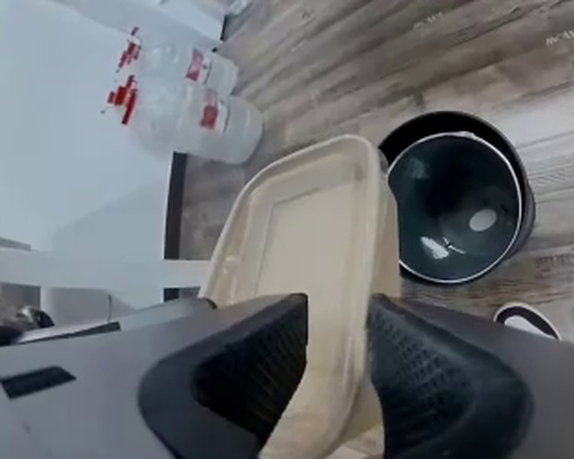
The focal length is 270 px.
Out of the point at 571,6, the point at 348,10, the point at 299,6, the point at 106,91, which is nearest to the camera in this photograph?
the point at 571,6

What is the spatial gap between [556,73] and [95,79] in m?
1.995

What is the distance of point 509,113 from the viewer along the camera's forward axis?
42.7 cm

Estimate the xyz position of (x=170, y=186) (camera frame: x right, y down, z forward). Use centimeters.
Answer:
(-70.2, -23.5, 163.8)

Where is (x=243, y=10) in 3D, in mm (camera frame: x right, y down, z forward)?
(-331, -1355, 1423)

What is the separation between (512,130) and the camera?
42.5 centimetres

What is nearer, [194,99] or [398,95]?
[398,95]

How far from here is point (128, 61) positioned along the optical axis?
109.1 cm

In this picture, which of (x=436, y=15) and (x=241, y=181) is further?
(x=241, y=181)

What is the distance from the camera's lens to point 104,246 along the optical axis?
139.8 centimetres

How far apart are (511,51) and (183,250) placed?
5.559 ft

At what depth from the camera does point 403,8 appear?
0.601 meters

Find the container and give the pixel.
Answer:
(307, 255)

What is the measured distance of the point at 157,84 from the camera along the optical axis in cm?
82.8

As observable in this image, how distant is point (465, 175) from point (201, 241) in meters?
1.257

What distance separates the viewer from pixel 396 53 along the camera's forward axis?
62.7 cm

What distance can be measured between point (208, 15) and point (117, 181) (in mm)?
1201

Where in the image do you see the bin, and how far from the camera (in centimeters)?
(461, 197), 49.1 centimeters

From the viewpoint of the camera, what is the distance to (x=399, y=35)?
615 mm
